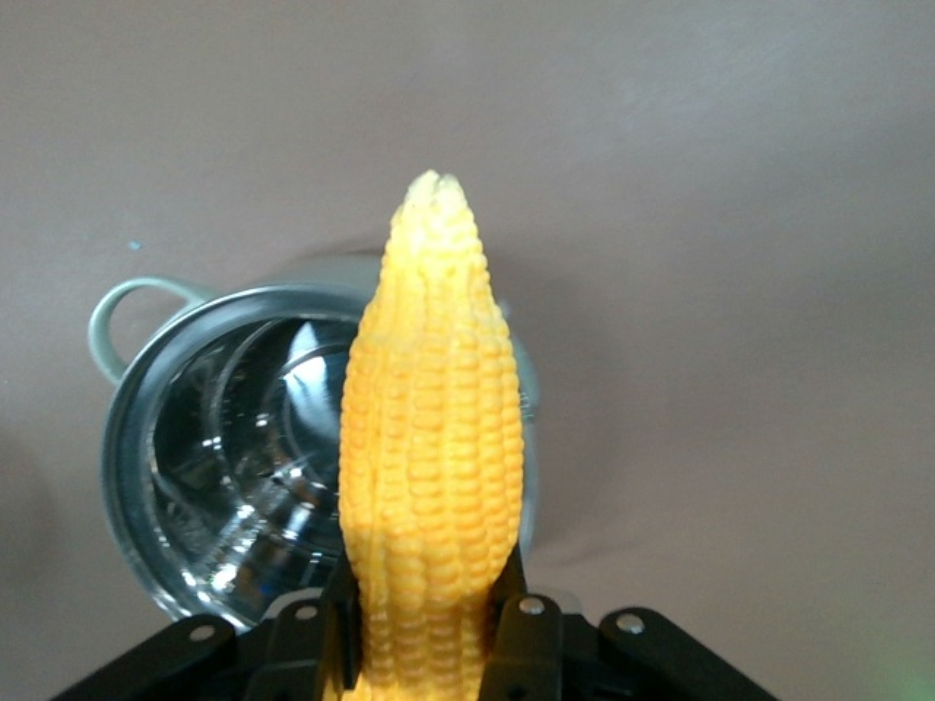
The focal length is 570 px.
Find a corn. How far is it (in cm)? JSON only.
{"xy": [430, 408], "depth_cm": 12.1}
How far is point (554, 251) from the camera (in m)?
0.396
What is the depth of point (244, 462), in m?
0.384
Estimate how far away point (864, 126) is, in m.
0.367
